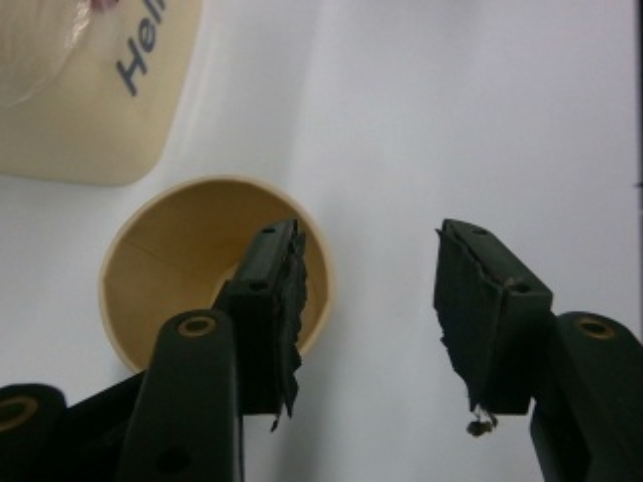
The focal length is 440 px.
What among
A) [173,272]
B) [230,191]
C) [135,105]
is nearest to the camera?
[230,191]

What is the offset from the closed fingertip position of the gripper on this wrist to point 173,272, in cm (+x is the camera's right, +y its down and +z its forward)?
(-7.2, 0.5, 6.6)

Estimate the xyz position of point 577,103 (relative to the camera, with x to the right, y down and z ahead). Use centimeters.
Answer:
(13.7, -7.4, 22.9)

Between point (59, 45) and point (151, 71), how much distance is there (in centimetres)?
6.2

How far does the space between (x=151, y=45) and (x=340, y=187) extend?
0.11 m

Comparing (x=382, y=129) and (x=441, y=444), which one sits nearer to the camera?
(x=441, y=444)

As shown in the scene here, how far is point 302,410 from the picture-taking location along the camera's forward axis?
0.20 metres

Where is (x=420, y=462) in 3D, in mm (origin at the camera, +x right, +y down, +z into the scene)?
(45, 100, 195)

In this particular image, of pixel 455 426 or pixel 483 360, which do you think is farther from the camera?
pixel 455 426

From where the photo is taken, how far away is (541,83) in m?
0.23

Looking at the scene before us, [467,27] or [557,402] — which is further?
[467,27]

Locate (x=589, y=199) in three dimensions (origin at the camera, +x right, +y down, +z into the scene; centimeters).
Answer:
(13.6, -2.1, 21.7)

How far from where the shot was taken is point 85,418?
64 millimetres

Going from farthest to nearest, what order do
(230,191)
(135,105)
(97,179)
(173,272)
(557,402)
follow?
(97,179)
(135,105)
(173,272)
(230,191)
(557,402)

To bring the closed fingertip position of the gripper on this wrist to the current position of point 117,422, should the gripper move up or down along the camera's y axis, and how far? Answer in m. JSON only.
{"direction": "down", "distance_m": 0.021}

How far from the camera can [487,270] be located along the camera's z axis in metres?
0.08

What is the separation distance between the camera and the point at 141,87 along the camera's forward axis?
207 millimetres

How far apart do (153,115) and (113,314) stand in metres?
0.12

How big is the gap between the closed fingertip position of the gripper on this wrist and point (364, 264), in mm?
106

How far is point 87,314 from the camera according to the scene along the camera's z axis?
224 mm

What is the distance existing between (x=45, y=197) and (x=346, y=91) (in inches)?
6.96

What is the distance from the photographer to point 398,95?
9.39 inches

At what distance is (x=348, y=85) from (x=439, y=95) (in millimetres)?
50

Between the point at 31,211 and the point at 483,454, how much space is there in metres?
0.26

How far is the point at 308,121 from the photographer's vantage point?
0.786ft

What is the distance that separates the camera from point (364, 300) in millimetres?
214

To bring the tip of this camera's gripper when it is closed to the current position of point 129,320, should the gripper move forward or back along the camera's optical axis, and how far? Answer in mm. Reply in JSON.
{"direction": "forward", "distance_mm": 33}
